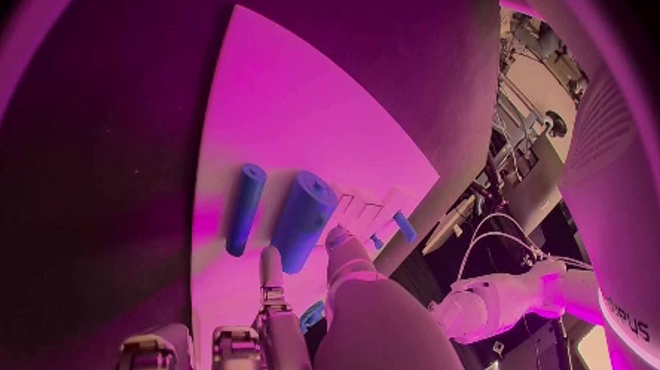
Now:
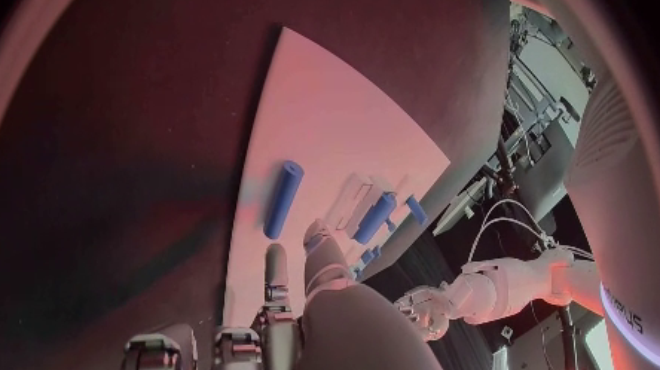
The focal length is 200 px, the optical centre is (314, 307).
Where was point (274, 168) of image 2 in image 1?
[231, 172]
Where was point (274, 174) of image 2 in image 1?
[232, 179]
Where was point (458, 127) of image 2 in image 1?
[447, 137]
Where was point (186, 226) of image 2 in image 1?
[137, 239]
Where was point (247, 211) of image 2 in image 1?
[206, 223]
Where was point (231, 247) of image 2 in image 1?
[191, 264]
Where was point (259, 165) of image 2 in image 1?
[215, 169]
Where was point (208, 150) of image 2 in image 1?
[155, 152]
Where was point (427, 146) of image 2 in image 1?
[415, 156]
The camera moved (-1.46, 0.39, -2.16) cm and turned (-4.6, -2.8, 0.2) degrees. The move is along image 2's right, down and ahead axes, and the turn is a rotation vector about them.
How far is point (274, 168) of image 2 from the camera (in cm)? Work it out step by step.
Same point in image 1: (231, 172)
Lens distortion: too large to triangulate
Estimated depth ≈ 11.6 cm
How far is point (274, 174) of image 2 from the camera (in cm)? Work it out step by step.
Same point in image 1: (232, 179)
Lens distortion: too large to triangulate
Estimated depth ≈ 12.0 cm
